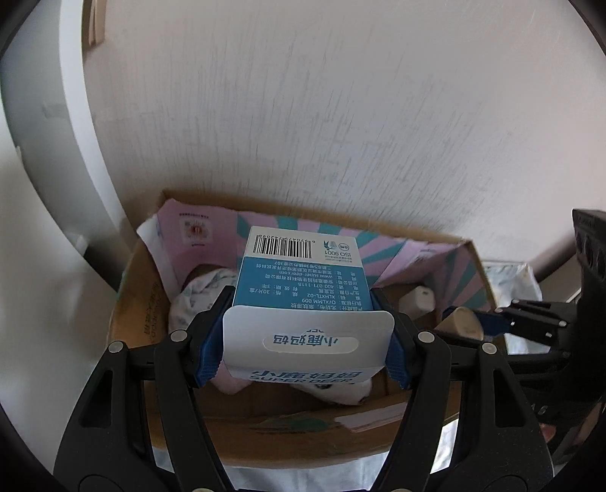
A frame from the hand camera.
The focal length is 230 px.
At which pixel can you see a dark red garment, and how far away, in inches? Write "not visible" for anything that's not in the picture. not visible
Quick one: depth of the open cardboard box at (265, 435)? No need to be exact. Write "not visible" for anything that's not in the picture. Approximately 4 in.
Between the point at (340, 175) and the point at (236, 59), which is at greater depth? My answer is the point at (340, 175).
